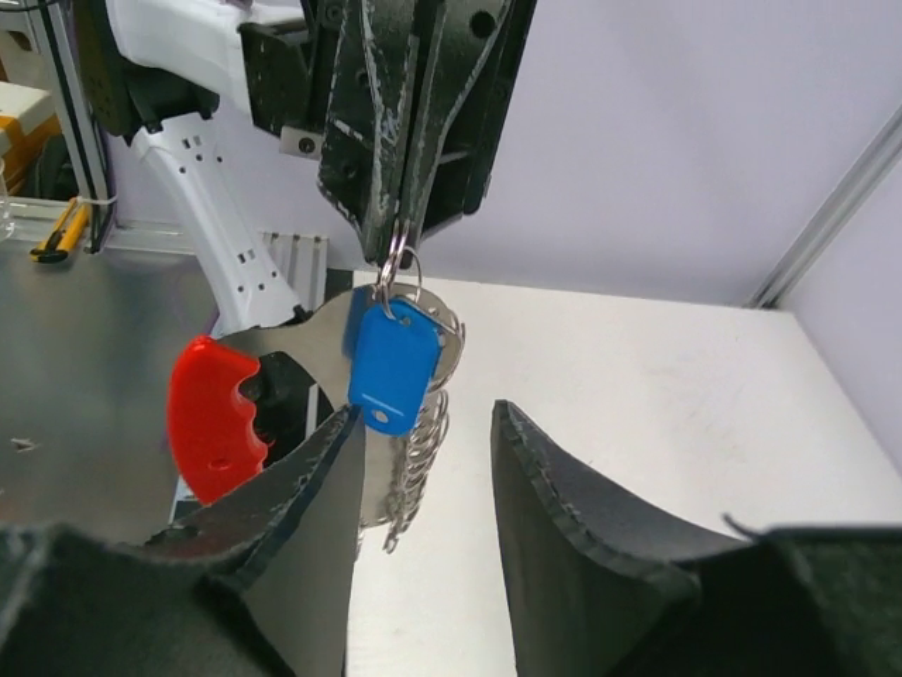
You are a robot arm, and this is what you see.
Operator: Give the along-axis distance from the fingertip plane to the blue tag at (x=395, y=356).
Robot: 1.7cm
